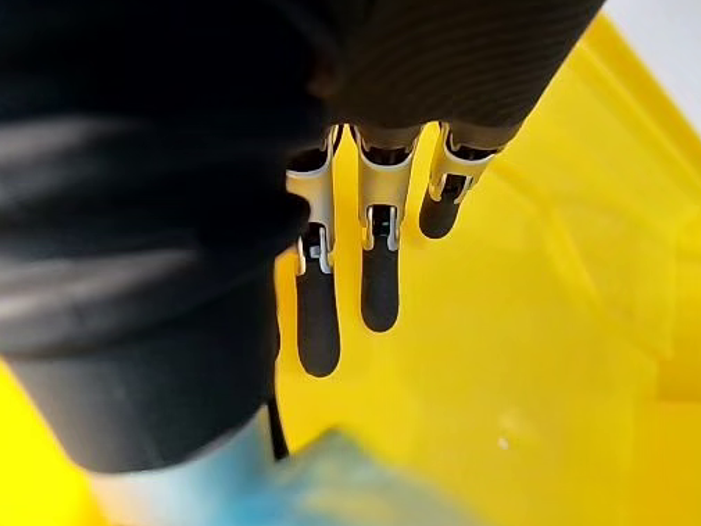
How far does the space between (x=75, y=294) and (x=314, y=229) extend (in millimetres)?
84

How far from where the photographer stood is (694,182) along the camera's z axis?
11.14 inches

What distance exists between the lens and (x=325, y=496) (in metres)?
0.134

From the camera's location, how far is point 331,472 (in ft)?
0.486

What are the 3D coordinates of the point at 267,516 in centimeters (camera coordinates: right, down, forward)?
(-1.6, 4.8, 7.8)

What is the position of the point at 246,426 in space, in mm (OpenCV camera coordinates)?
(-17, 27, 69)

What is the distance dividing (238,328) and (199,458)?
2.2 centimetres

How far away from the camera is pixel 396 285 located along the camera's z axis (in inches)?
6.69

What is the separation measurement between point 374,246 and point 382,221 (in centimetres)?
1.2

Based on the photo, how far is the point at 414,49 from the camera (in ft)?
0.209

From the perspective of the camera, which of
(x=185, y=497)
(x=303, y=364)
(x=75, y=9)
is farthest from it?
(x=303, y=364)

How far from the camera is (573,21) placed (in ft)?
0.200

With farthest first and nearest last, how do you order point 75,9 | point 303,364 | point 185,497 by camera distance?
1. point 303,364
2. point 185,497
3. point 75,9

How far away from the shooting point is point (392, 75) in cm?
6.8

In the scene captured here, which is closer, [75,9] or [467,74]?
[75,9]

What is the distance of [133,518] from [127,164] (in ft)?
0.184

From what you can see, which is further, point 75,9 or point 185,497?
point 185,497

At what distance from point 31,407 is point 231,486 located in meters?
0.111

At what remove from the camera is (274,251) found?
0.197 feet

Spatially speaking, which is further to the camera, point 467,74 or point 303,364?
point 303,364

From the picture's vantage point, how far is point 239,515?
0.073 m

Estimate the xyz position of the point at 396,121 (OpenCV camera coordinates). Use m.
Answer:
(0.009, -0.027, 0.079)

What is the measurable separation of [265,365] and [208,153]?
1.46 inches
